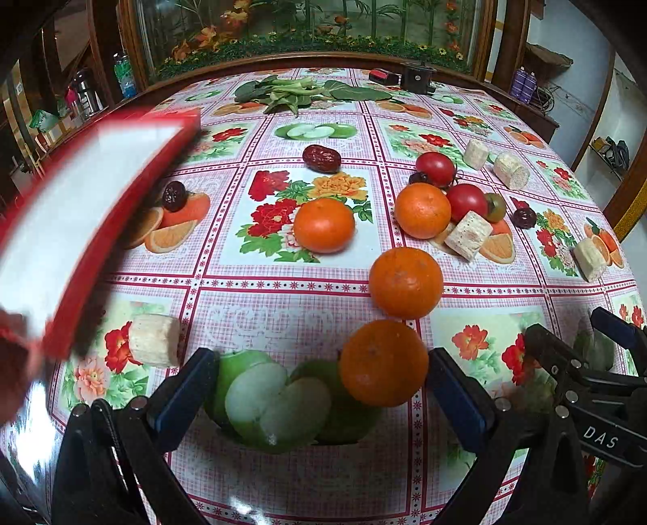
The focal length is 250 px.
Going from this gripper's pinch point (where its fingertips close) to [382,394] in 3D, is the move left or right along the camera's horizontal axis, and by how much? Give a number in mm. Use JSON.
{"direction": "right", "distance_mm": 23}

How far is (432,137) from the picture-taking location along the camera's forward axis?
0.238 meters

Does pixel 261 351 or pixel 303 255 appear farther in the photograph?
pixel 303 255

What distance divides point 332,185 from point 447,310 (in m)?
0.120

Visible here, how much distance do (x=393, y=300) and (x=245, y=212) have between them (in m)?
0.116

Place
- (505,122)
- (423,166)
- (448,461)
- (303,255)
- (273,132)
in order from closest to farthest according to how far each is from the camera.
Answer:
1. (448,461)
2. (303,255)
3. (423,166)
4. (273,132)
5. (505,122)

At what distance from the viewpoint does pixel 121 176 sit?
15.2 centimetres

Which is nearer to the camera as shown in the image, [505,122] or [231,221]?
[231,221]

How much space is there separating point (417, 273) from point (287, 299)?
66 mm

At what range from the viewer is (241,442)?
0.090 metres

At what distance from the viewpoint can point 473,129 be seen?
10.75 inches

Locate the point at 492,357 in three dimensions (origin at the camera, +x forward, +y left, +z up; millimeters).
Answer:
(109, -96, -44)

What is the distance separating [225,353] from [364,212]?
4.88 inches

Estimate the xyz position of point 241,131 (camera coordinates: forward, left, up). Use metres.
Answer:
(0.241, 0.091, 0.170)

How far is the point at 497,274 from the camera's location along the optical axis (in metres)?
0.137

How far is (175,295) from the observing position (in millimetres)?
130

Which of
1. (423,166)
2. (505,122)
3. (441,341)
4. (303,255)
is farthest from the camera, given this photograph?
(505,122)

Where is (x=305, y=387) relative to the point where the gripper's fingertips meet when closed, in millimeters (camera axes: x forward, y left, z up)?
(-25, 6, -15)

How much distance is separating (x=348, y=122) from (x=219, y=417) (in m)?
0.297

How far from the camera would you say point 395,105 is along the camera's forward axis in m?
0.292

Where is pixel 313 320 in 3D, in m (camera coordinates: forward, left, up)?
(0.123, 0.003, -0.021)

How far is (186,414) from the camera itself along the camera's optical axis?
74 mm

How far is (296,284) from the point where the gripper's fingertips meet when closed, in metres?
0.034

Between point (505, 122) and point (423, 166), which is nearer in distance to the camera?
point (423, 166)

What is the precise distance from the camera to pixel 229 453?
0.283 ft

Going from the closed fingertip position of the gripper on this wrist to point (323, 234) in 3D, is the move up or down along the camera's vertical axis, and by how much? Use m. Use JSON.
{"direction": "up", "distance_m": 0.057}

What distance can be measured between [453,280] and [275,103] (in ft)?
0.965
